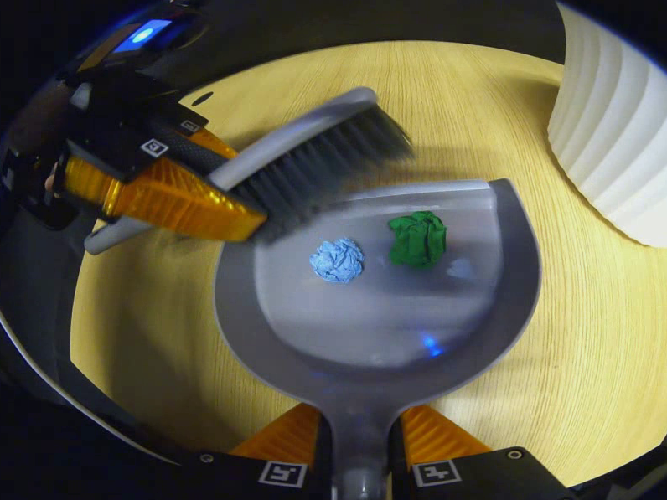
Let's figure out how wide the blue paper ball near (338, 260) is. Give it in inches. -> It measures about 1.5 in.
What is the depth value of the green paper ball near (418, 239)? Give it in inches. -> That's 6.4 in.
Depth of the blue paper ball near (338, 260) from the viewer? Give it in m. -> 0.177 m or so.
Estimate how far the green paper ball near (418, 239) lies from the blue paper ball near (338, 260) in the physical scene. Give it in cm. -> Roughly 5.5 cm.
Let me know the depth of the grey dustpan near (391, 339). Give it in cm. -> It's about 15.9 cm away.
